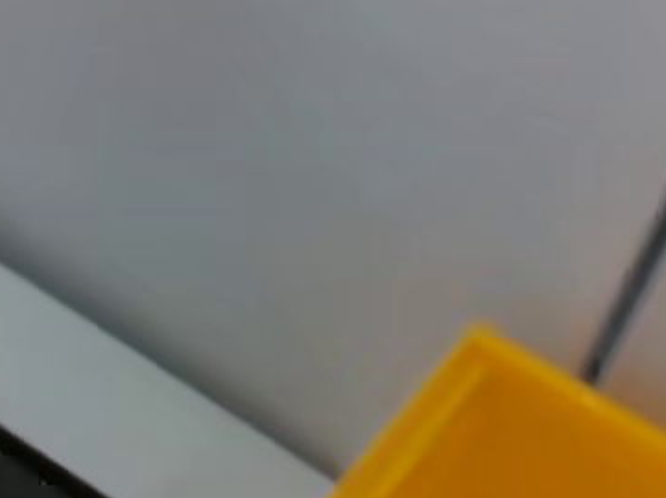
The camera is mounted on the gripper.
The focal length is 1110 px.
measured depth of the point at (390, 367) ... 41 cm
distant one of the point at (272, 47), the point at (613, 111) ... the point at (272, 47)
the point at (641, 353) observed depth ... 36 cm
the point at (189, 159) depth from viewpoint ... 42 cm
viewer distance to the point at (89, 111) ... 44 cm
